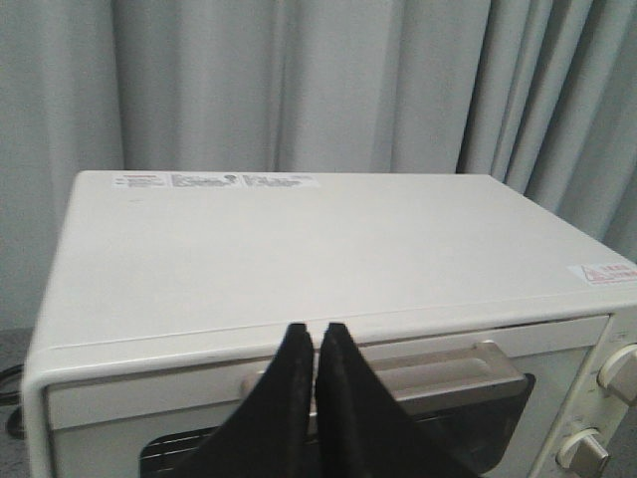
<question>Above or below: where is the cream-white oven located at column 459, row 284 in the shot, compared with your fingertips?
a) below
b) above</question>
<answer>b</answer>
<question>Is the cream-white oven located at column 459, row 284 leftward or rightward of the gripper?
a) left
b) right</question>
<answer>b</answer>
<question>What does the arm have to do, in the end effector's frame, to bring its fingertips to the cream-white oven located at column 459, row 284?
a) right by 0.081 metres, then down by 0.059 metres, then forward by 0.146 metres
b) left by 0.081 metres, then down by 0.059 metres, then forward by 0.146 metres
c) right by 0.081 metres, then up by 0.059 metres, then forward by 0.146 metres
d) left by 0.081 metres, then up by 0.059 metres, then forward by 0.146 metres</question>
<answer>a</answer>
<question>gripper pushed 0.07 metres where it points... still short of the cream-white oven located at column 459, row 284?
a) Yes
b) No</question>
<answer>a</answer>
